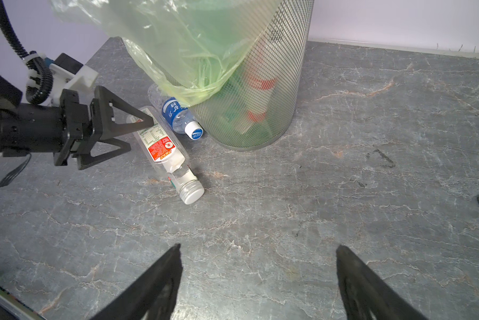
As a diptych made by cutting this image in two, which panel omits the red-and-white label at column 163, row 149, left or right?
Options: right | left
right

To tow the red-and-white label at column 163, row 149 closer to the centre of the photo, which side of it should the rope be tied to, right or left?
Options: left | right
right

